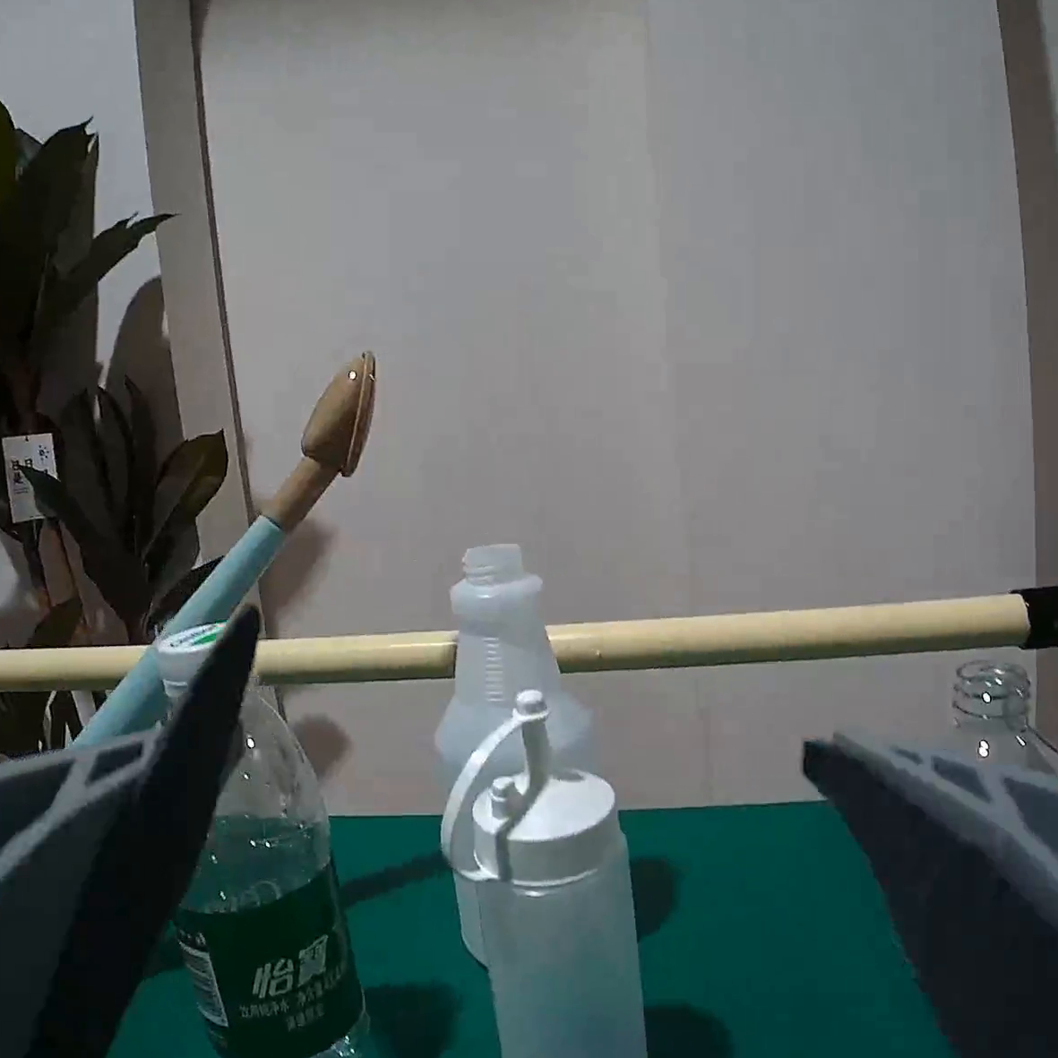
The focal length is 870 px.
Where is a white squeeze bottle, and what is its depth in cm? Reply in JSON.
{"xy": [541, 839], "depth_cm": 26.3}
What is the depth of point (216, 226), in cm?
153.5
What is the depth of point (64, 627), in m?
1.219
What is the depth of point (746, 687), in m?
1.340
